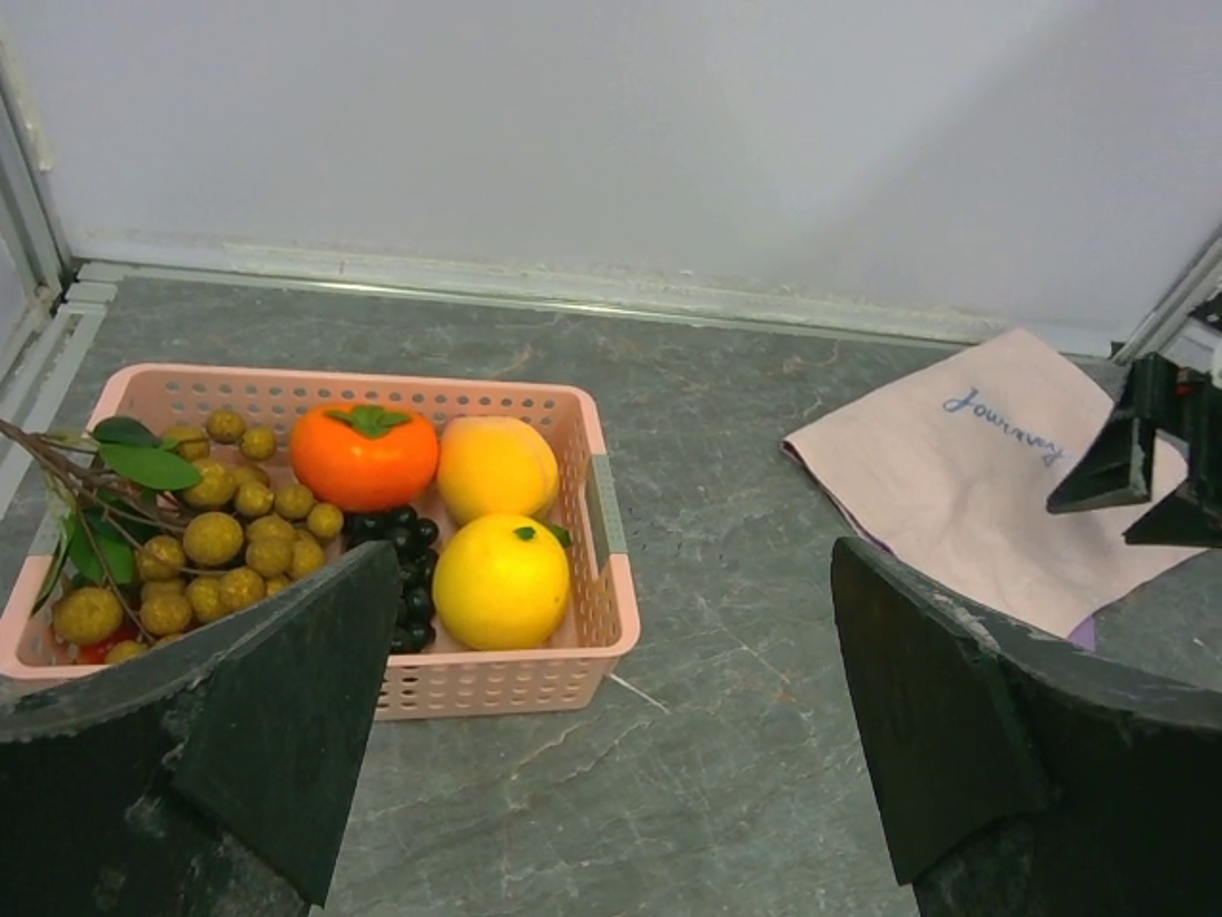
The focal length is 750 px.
the persimmon near (367,457) aperture needed (mm) ... 86
the pink cloth near (944,463) distance from the pink basket near (451,679) (mm) ... 470
the persimmon near (367,457) camera range (mm) ... 439
